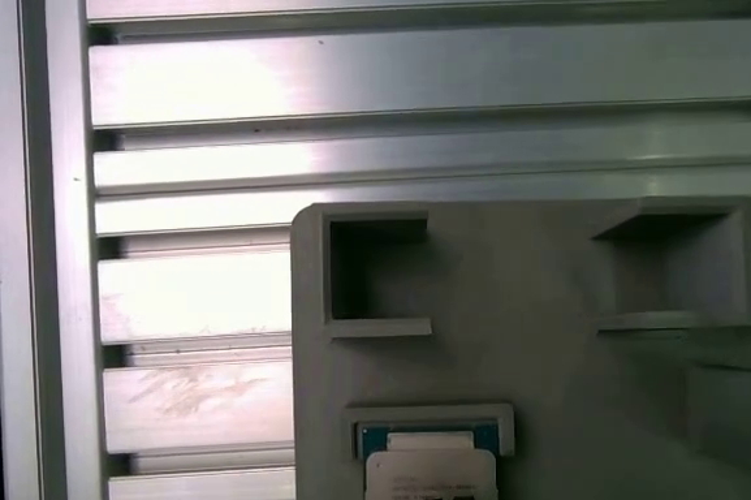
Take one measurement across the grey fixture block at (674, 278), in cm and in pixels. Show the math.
Actual size ~ 3.7 cm
Edges: (671, 198), (676, 327)
Apparent size = sqrt((676 - 671)**2 + (327 - 198)**2) = 129 px
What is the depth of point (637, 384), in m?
0.185
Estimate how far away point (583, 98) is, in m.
0.193
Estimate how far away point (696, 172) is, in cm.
19.4
